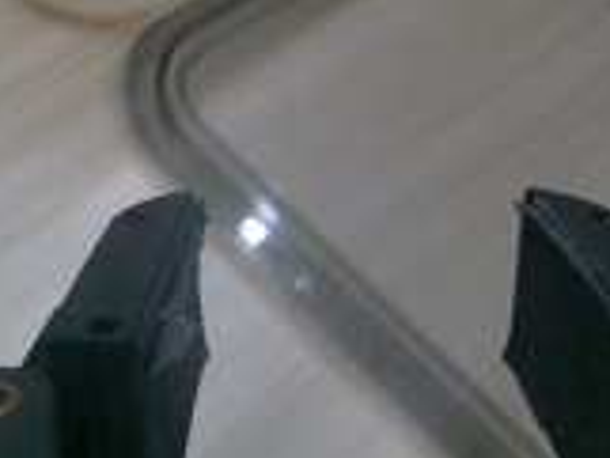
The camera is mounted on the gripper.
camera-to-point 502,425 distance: 169 millimeters
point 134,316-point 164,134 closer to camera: point 134,316
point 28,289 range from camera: 157 millimeters
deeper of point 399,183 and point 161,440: point 399,183
